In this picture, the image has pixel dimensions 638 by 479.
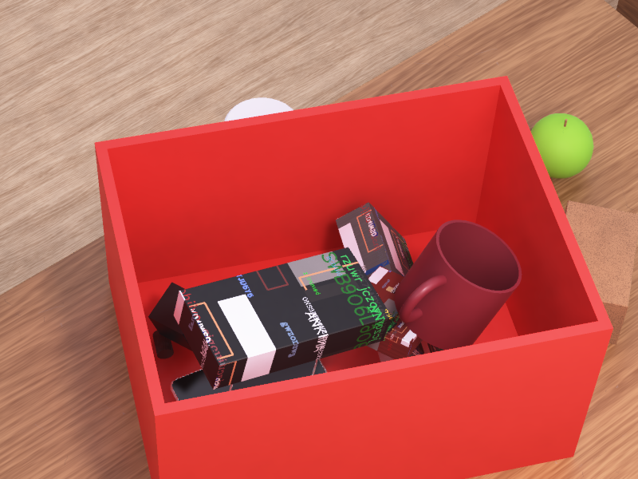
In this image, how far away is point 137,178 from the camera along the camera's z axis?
1616 millimetres

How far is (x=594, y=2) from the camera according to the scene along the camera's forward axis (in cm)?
202.0

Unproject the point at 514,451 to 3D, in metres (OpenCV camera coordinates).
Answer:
(0.184, 0.199, 1.609)

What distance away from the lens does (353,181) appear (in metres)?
1.702

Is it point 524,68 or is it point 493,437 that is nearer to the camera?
point 493,437

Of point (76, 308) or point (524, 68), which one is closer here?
point (76, 308)

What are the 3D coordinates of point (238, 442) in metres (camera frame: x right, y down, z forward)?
(-0.070, 0.174, 1.470)

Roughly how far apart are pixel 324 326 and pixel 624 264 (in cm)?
36.5

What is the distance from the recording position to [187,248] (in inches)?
67.81

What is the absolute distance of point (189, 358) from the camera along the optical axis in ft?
5.563

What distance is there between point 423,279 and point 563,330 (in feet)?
0.467

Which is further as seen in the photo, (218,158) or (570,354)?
(218,158)

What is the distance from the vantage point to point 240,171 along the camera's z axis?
5.398 ft

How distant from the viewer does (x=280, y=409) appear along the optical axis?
1.444 metres

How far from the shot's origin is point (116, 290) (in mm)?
1635

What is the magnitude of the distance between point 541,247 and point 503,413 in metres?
0.164

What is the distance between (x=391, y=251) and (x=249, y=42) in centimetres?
137.0
